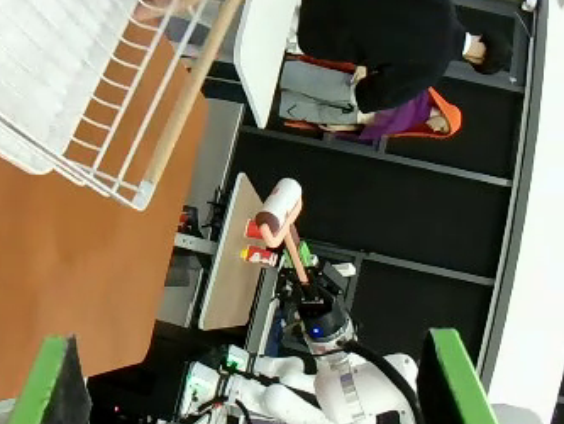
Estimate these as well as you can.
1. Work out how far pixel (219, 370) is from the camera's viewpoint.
Its depth is about 233.1 cm.
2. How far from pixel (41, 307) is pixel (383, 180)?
I'd say 395.8 cm.
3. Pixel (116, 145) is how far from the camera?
Depth: 90.0 cm.
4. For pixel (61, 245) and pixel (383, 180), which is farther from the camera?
pixel (383, 180)
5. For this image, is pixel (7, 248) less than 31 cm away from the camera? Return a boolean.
false
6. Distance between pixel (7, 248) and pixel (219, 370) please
They're about 178.1 cm apart.
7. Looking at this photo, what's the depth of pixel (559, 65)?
That's 436.0 cm.
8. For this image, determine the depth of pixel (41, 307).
The depth is 75.9 cm.
